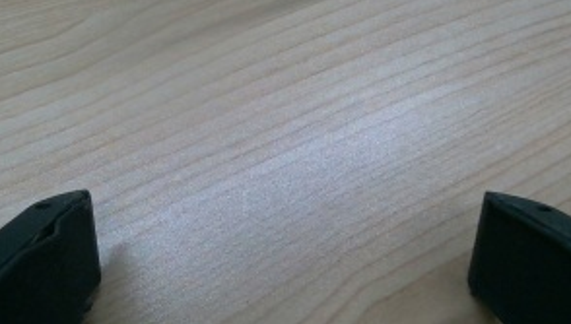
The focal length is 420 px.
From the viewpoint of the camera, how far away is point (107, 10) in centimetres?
13.8

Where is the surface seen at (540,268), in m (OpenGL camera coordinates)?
(0.043, -0.018, -0.076)

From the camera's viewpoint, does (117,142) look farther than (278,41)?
No

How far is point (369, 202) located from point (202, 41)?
72 mm

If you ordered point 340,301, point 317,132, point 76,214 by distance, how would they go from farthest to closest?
point 317,132 > point 340,301 > point 76,214

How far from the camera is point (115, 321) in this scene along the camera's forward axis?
89mm

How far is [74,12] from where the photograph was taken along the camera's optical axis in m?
0.14

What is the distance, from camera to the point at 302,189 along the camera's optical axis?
0.363 ft

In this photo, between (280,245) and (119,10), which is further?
(119,10)

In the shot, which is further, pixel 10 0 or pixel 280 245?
pixel 10 0

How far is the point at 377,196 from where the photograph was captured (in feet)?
0.37

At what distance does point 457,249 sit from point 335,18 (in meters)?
0.08

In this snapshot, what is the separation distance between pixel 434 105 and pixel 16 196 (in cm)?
11.8

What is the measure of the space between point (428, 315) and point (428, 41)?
3.42 inches

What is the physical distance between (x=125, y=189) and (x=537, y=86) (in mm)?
124

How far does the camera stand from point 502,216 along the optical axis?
0.08 meters

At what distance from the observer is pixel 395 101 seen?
0.13m

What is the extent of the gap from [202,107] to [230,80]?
0.042 ft

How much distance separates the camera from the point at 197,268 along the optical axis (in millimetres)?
97

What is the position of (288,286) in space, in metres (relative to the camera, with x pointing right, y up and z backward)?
(0.001, -0.029, -0.097)

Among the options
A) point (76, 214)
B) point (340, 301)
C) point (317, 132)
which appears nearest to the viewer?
point (76, 214)

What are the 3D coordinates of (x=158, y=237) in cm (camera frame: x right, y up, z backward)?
(-3.1, -1.9, -10.0)

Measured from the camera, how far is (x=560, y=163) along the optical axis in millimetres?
122
